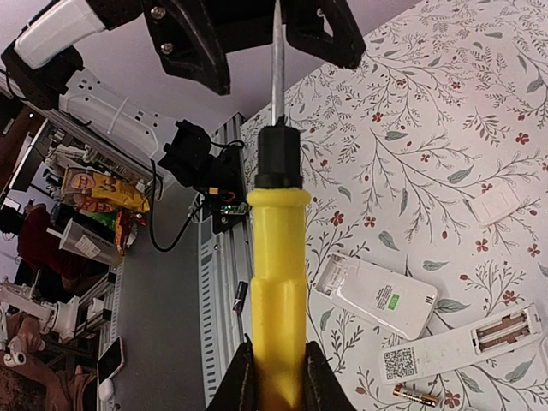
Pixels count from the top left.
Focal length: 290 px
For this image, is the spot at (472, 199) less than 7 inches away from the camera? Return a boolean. false
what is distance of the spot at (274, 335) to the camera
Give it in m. 0.078 metres
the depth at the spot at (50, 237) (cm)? 236.7 centimetres
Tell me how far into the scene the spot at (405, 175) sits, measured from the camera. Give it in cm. 32.3 centimetres
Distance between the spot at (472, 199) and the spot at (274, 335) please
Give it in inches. 10.7 inches
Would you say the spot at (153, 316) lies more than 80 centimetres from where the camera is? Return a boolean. false
